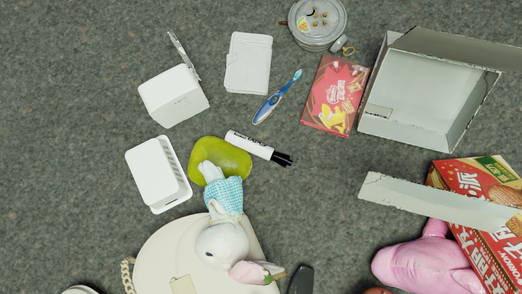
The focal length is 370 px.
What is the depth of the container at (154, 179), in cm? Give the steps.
Edge pixels: (143, 142), (173, 207)
True span across the line of sight ≈ 12.4 cm
Span in pixels = √((173 - 143)² + (207 - 142)²) = 72 px
Depth = focal length × true span / span in pixels = 370 × 12.4 / 72 = 63.7 cm
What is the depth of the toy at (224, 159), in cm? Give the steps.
Edge pixels: (188, 162), (252, 162)
True span across the line of sight ≈ 11.1 cm
Span in pixels = 252 - 188 = 64 px
Depth = focal length × true span / span in pixels = 370 × 11.1 / 64 = 64.2 cm
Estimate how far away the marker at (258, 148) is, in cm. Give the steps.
Edge pixels: (225, 135), (291, 163)
True span across the line of sight ≈ 12.7 cm
Span in pixels = √((291 - 225)² + (163 - 135)²) = 72 px
Depth = focal length × true span / span in pixels = 370 × 12.7 / 72 = 65.3 cm
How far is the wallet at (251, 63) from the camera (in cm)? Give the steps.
Edge pixels: (251, 33), (245, 93)
True span across the line of sight ≈ 11.2 cm
Span in pixels = √((251 - 245)² + (93 - 33)²) = 60 px
Depth = focal length × true span / span in pixels = 370 × 11.2 / 60 = 69.1 cm
